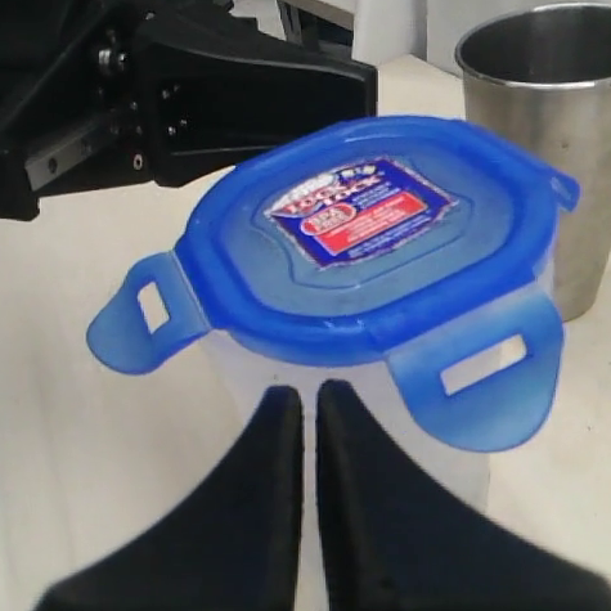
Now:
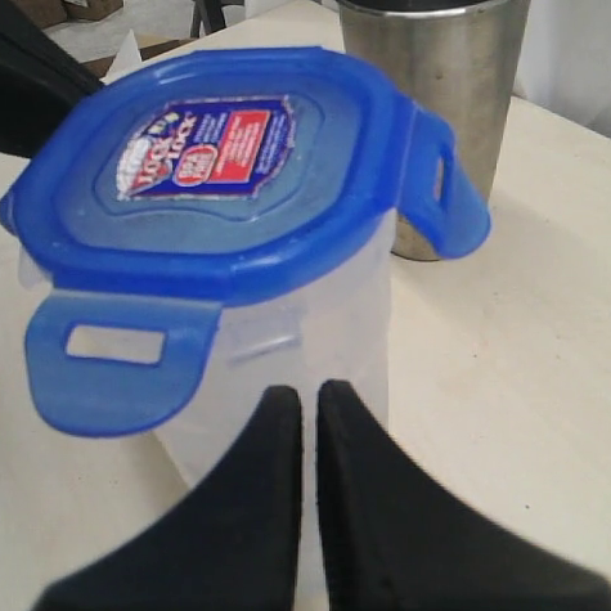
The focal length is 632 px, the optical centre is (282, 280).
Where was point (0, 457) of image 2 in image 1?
[111, 486]
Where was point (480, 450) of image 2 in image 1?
[594, 530]
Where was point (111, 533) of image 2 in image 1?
hidden
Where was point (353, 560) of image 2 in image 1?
on the gripper
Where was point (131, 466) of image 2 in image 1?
hidden
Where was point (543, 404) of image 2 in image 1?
out of view
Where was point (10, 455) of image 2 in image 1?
[120, 486]
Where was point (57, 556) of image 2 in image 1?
hidden
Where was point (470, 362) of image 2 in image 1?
[583, 434]
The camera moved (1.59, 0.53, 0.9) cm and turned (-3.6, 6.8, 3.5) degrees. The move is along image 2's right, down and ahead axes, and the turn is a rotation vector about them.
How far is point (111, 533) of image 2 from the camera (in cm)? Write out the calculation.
Match in image 1: hidden, so can't triangulate
Depth by eye ~ 25.8 cm
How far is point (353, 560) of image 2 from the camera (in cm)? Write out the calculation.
Match in image 1: it moves with the camera, so can't triangulate
Depth by eye ~ 6.6 cm
